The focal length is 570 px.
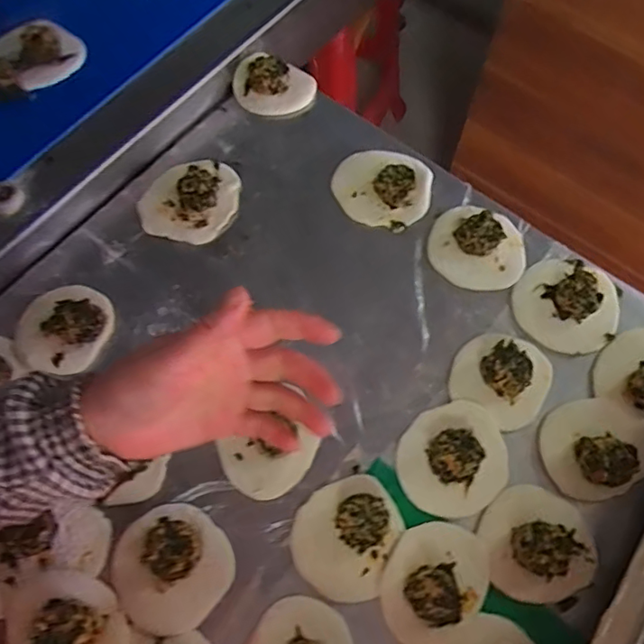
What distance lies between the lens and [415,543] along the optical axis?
46.0 cm

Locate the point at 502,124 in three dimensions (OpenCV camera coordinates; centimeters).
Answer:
(37.5, -41.1, 117.6)

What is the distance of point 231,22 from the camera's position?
2.197 feet

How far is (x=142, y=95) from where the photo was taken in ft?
1.981

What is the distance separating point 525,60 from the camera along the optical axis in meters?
1.029

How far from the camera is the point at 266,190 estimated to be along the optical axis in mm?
594

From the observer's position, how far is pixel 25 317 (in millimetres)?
542

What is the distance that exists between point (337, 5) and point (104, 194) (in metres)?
0.419

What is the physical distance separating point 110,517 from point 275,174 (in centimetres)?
36.6

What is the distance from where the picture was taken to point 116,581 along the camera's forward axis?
17.75 inches

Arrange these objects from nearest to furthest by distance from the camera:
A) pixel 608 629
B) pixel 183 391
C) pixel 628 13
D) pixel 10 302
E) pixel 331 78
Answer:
1. pixel 183 391
2. pixel 608 629
3. pixel 10 302
4. pixel 628 13
5. pixel 331 78

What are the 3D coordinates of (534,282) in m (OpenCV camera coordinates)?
(0.206, -0.038, 0.550)

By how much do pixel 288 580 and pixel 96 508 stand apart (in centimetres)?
17.1

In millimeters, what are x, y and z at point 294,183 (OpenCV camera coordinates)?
(-29, -147, 600)

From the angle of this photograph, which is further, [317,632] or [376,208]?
[376,208]

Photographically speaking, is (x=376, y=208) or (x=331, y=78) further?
(x=331, y=78)

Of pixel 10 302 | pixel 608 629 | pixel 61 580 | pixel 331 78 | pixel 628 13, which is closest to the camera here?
pixel 608 629

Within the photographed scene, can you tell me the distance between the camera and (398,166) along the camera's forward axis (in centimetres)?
57.6

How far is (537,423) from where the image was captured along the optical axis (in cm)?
50.4

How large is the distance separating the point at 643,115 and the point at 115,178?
0.954 metres

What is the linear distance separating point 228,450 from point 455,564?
20.7 cm

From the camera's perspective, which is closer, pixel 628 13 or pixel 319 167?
pixel 319 167

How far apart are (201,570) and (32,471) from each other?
0.205 meters
